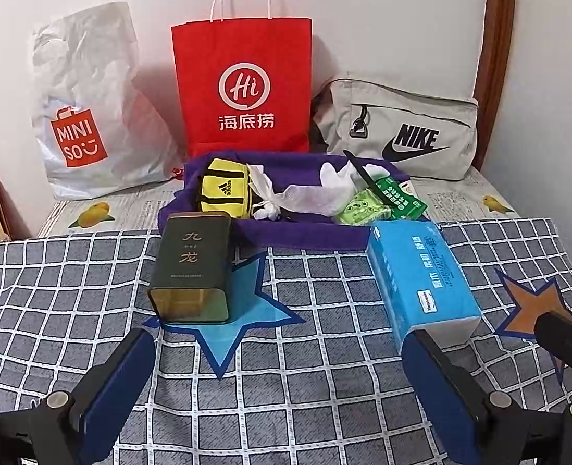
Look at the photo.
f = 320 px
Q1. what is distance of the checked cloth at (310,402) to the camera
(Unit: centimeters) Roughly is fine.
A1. 26 cm

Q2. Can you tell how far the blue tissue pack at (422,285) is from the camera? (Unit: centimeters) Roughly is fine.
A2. 30 cm

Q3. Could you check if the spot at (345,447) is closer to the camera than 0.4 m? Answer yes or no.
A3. yes

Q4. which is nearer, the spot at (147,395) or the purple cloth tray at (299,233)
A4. the spot at (147,395)

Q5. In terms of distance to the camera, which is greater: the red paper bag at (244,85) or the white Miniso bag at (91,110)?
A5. the red paper bag

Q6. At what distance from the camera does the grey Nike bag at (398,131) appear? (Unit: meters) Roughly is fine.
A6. 0.54 m

